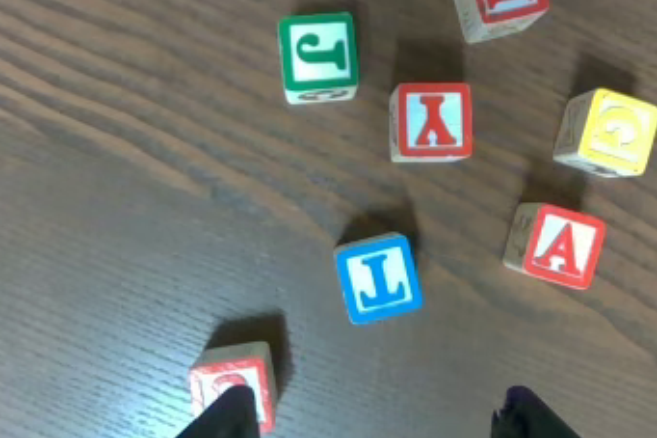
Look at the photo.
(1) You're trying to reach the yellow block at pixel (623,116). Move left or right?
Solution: Right.
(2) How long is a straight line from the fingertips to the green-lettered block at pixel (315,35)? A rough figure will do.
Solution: ~186 millimeters.
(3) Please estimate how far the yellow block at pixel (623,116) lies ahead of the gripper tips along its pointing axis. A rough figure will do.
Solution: ~179 millimeters.
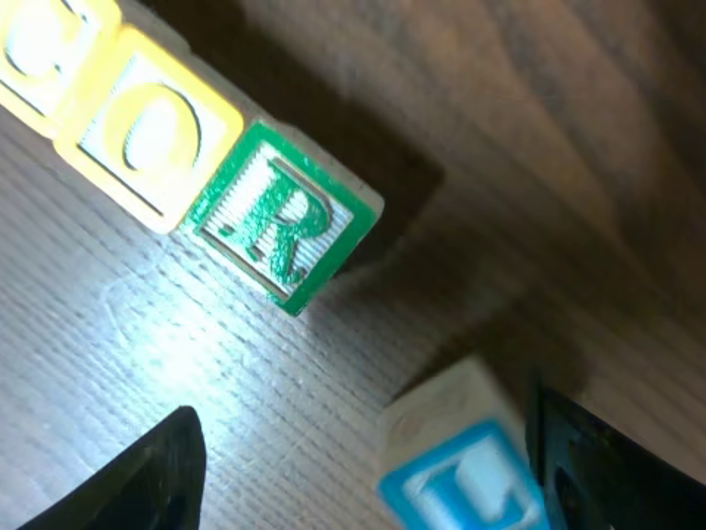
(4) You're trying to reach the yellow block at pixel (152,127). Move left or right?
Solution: Left.
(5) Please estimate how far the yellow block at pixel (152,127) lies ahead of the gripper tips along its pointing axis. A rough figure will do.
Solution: ~22 millimeters.
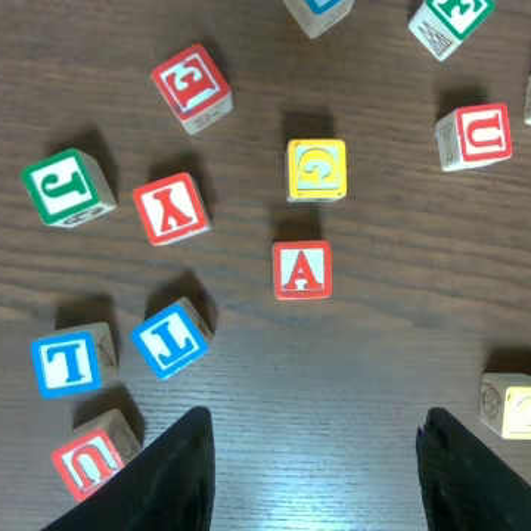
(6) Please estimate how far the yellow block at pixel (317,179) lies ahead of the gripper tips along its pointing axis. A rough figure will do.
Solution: ~175 millimeters.
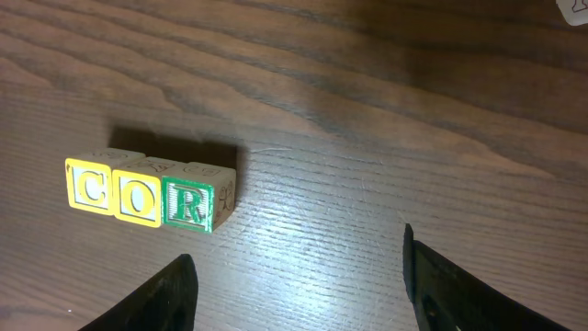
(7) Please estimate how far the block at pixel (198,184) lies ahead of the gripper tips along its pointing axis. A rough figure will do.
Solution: ~61 millimeters.
